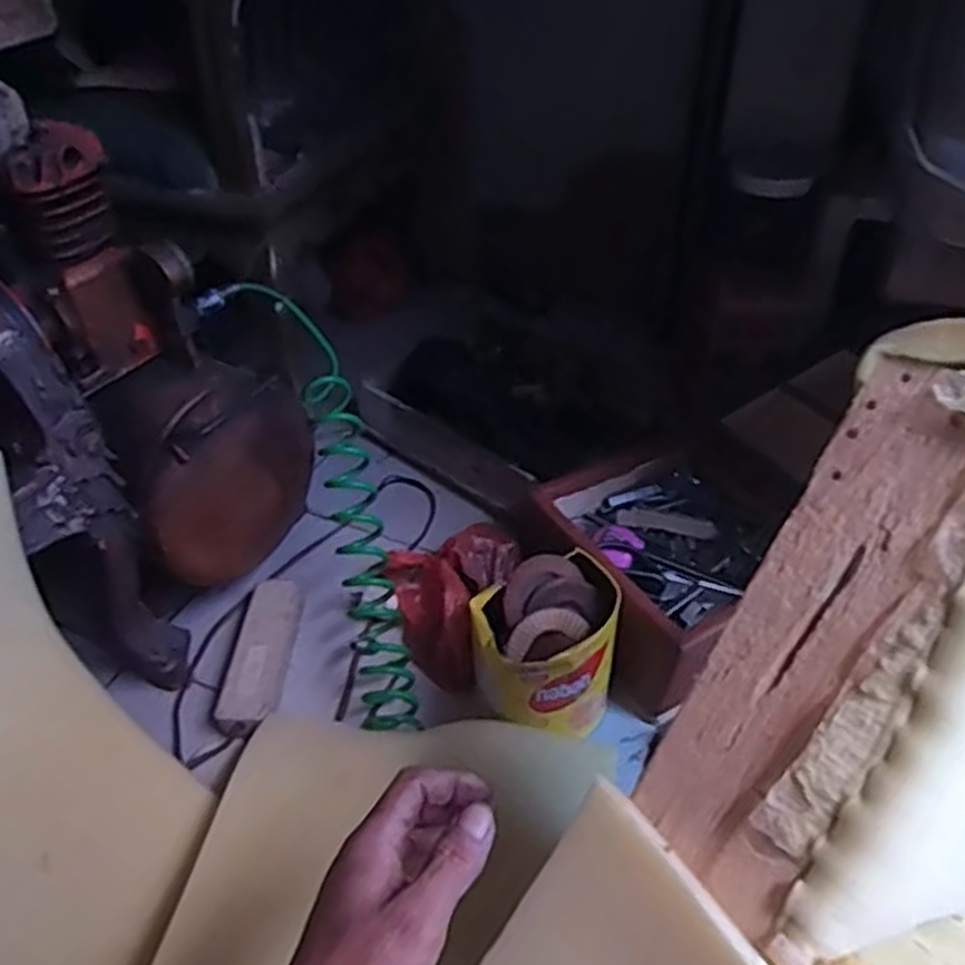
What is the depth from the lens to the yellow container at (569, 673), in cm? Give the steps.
Opposite edges: (575, 549), (575, 737)
Real size across the line of sight ≈ 19.8 cm
Size in the image = 737 − 549 = 188 px
Focal length ≈ 830 px
Depth = focal length × real size / size in the image = 830 × 19.8 / 188 = 87.4 cm
